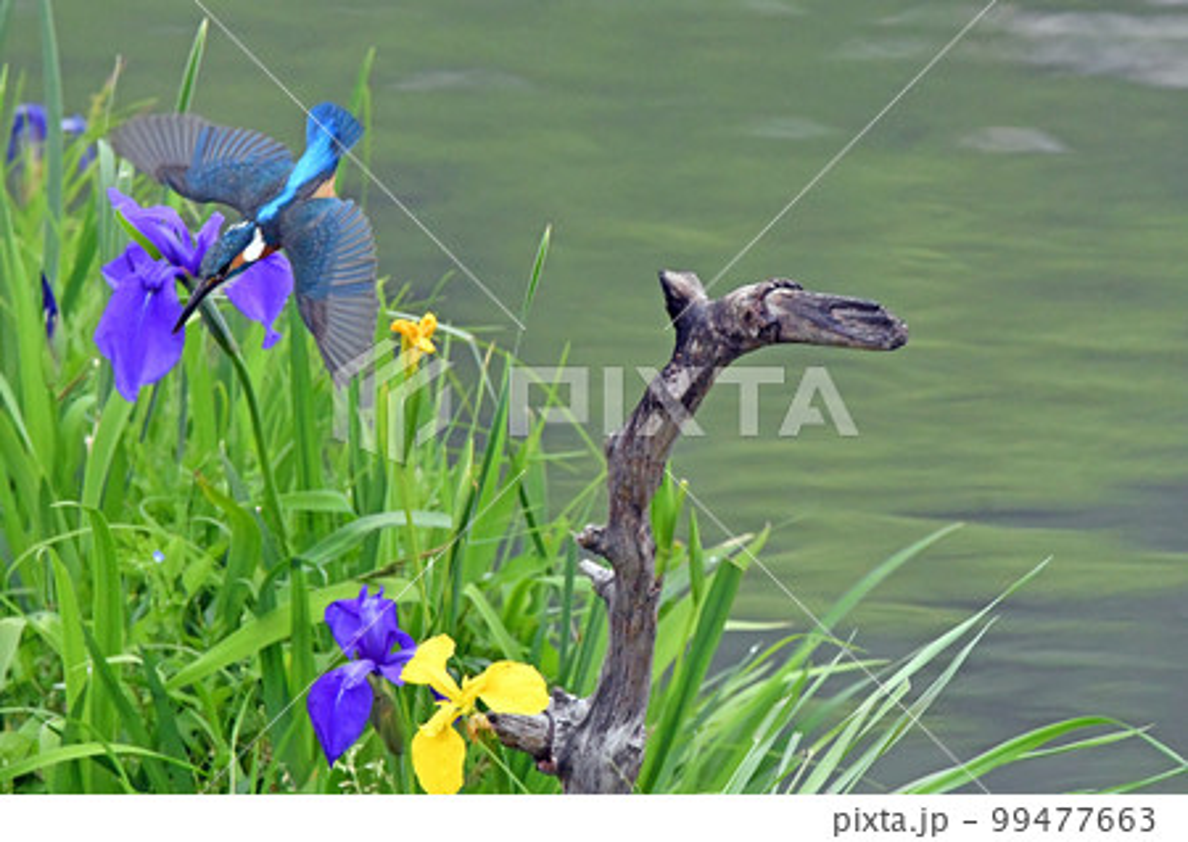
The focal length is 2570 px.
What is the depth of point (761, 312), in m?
1.422
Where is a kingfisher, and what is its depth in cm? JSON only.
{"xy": [273, 215], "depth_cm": 140.6}
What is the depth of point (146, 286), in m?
1.563
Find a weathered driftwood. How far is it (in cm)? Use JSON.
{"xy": [632, 484], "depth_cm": 148.4}
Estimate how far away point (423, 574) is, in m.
1.717
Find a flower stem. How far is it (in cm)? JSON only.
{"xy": [254, 421], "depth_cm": 153.3}
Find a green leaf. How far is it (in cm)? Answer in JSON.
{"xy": [267, 632], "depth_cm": 166.0}
